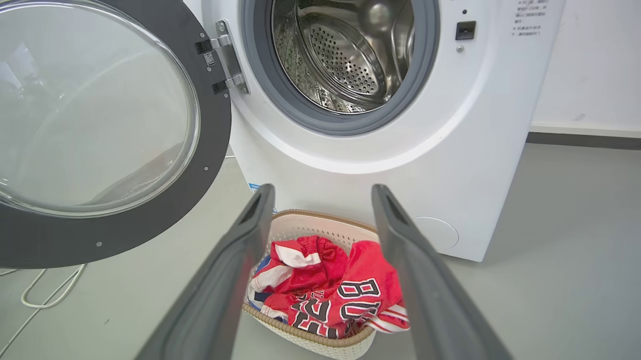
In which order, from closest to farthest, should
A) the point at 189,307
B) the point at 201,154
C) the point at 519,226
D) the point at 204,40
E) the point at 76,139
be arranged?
the point at 189,307 → the point at 76,139 → the point at 204,40 → the point at 201,154 → the point at 519,226

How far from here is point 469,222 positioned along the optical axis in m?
0.474

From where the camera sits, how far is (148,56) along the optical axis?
15.32 inches

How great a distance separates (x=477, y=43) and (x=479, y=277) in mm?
476

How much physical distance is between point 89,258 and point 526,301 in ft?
2.658

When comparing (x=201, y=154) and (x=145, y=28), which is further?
(x=201, y=154)

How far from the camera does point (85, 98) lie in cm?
36.1

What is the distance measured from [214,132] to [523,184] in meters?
0.871

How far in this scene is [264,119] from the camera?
22.07 inches

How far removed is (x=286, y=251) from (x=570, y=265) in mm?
621

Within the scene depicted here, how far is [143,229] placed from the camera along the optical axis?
0.460m

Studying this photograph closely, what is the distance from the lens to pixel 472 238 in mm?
497

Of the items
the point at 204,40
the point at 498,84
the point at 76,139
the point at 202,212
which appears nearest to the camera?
the point at 498,84

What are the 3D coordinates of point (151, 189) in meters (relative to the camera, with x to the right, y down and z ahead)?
(-0.310, 0.021, 0.456)

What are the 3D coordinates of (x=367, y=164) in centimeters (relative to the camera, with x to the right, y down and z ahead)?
(10.1, -2.7, 50.4)

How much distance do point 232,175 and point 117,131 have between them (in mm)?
663

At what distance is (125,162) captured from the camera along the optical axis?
0.426 meters

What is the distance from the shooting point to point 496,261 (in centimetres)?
55.6

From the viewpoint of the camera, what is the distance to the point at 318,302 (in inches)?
15.00

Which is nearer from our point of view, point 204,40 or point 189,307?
point 189,307

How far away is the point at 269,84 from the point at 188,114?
168 mm

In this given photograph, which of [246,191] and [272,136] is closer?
[272,136]

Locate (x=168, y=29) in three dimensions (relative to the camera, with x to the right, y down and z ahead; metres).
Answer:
(-0.245, -0.244, 0.395)
